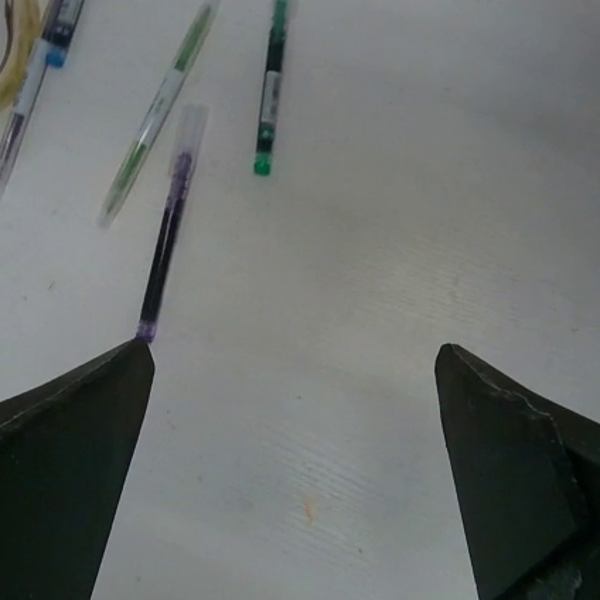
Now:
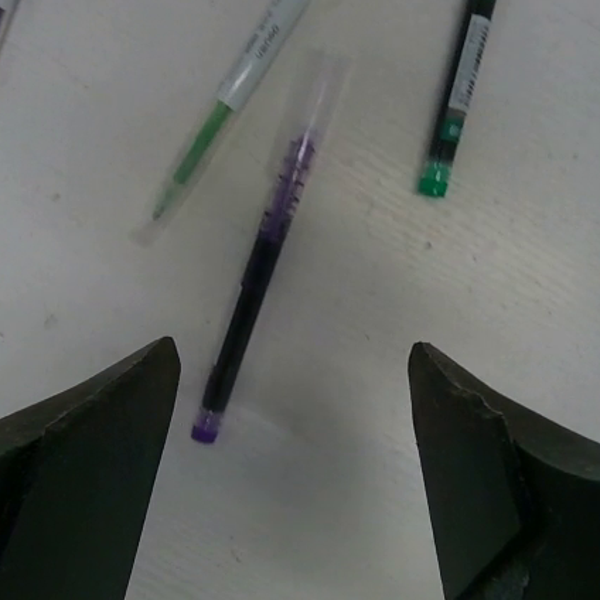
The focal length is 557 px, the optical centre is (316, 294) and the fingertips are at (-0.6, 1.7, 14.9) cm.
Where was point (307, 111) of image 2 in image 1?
[185, 137]
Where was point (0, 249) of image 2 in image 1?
[24, 247]
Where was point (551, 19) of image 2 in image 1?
[316, 67]
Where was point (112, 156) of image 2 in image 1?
[83, 182]
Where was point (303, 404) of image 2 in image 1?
[204, 312]
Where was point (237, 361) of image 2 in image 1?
[159, 289]
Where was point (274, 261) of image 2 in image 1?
[177, 226]
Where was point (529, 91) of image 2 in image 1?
[311, 108]
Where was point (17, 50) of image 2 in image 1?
[32, 137]
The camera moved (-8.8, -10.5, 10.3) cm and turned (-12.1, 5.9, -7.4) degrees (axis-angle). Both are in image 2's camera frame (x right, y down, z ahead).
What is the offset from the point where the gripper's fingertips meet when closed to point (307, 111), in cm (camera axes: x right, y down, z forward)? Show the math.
Same point in image 1: (185, 137)
Lens distortion: small
Corrected for the turn = (185, 137) rotated by (12.1, -5.9, 7.4) degrees = (140, -29)
Parallax in x = 140 − 307 = -167 px
Pixels from centre = 140 − 316 = -176 px
Depth = (focal length × move right − pixels from centre × move ahead) / parallax = (557 × (-8.8) − (-176) × 10.3) / (-167) = (-4901.6 − (-1812.8)) / (-167) = -3088.8 / (-167) = 18.5 cm
Right of the camera = (x − centre x) × depth / focal length = (307 − 316) × 18.5 / 557 = -0.3 cm
Down from the camera = (y − centre y) × depth / focal length = (111 − 294) × 18.5 / 557 = -6.1 cm
From the fingertips = (right, down, depth) − fingertips = (-0.3, -6.1, 18.5) − (-0.6, 1.7, 14.9) = (0.3, -7.8, 3.6) cm
Between the fingers? no
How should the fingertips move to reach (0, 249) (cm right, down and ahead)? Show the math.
Same point in image 1: (24, 247)
Lens distortion: small
Corrected for the turn = (24, 247) rotated by (12.1, -5.9, 7.4) degrees = (-53, 71)
Parallax in y = 71 − 249 = -178 px
Pixels from centre = 71 − 294 = -223 px
Depth = (focal length × move down − pixels from centre × move ahead) / parallax = (557 × (-10.5) − (-223) × 10.3) / (-178) = (-5848.5 − (-2296.9)) / (-178) = -3551.6 / (-178) = 20.0 cm
Right of the camera = (x − centre x) × depth / focal length = (0 − 316) × 20.0 / 557 = -11.3 cm
Down from the camera = (y − centre y) × depth / focal length = (249 − 294) × 20.0 / 557 = -1.6 cm
From the fingertips = (right, down, depth) − fingertips = (-11.3, -1.6, 20.0) − (-0.6, 1.7, 14.9) = (-10.7, -3.3, 5.1) cm
Between the fingers? no
